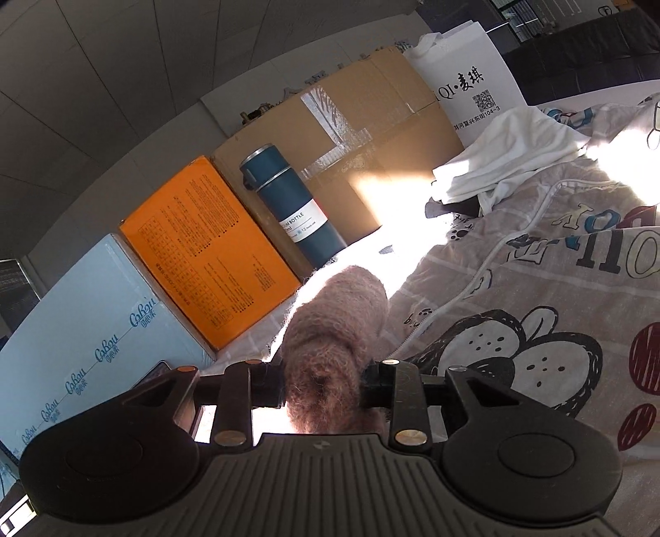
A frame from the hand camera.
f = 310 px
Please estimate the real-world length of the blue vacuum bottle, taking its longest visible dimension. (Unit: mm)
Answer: 191 millimeters
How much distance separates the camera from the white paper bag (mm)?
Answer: 485 millimeters
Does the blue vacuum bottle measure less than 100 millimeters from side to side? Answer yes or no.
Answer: yes
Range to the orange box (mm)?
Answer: 476 millimeters
